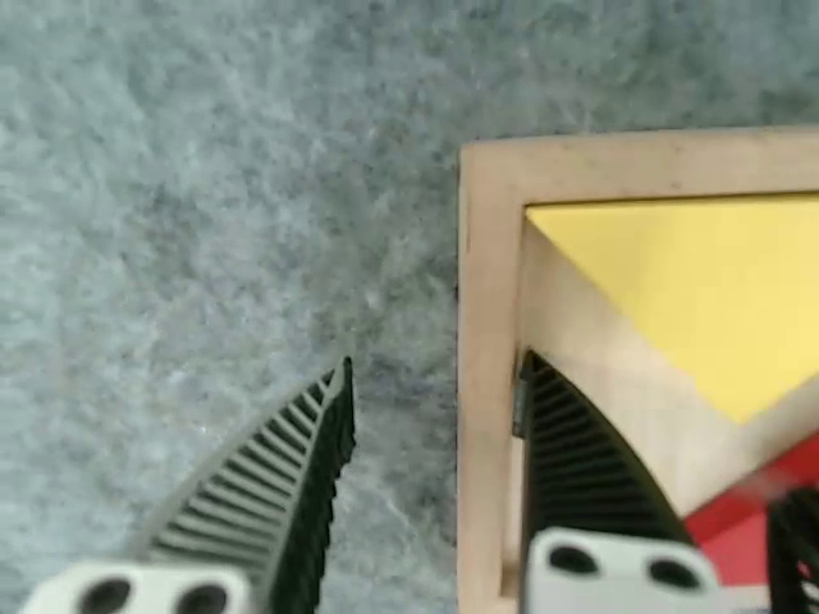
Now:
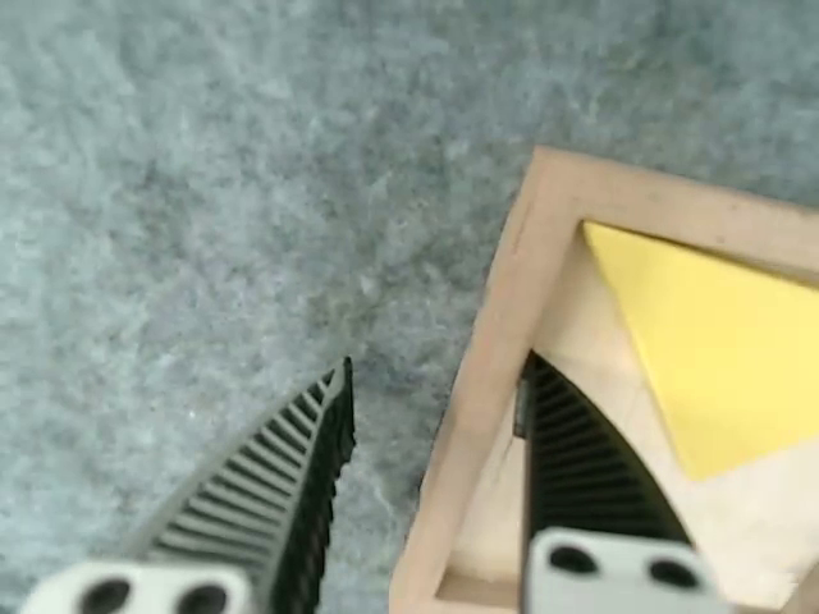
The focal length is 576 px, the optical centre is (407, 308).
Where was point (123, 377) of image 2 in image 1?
[136, 395]
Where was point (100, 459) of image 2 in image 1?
[114, 475]
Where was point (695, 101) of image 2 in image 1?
[689, 113]
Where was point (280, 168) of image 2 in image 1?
[285, 188]
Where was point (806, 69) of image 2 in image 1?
[798, 78]
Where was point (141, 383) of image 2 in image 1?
[153, 399]
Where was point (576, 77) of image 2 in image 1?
[571, 93]
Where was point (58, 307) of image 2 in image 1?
[72, 328]
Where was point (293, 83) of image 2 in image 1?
[296, 107]
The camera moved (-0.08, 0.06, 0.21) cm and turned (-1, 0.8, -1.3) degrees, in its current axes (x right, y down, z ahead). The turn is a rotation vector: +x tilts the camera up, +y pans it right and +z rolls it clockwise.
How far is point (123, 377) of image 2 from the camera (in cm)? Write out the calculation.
In image 1: (136, 395)
Lens distortion: small
With the camera's turn undone = (136, 395) rotated by (1, -0.8, 1.3) degrees = (125, 379)
Shift in x = 125 − 123 = 2 px, too small to triangulate
Depth ≈ 11.5 cm
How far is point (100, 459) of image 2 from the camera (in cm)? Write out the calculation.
In image 1: (114, 475)
Lens distortion: small
With the camera's turn undone = (114, 475) rotated by (1, -0.8, 1.3) degrees = (102, 459)
Shift in x = 102 − 100 = 2 px, too small to triangulate
Depth ≈ 12.4 cm
